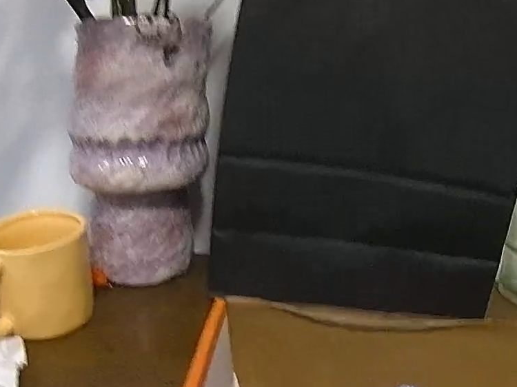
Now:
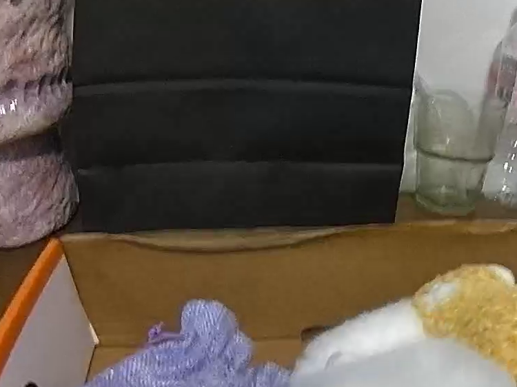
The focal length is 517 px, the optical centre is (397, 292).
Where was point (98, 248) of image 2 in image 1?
[256, 312]
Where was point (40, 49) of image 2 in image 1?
[186, 113]
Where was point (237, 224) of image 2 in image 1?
[351, 298]
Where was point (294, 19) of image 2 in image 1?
[424, 127]
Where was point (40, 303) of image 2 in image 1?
[214, 354]
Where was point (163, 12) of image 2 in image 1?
[309, 102]
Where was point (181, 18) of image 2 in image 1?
[325, 110]
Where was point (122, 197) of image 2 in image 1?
[250, 260]
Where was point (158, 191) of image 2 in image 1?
[284, 259]
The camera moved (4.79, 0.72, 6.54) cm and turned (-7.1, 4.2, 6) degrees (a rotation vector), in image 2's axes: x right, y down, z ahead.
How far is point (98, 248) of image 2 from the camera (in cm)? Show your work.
Match in image 1: (256, 312)
Lens distortion: too large to triangulate
Depth: about 23.6 cm
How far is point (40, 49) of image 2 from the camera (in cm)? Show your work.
Match in image 1: (186, 113)
Lens distortion: too large to triangulate
Depth: about 28.7 cm
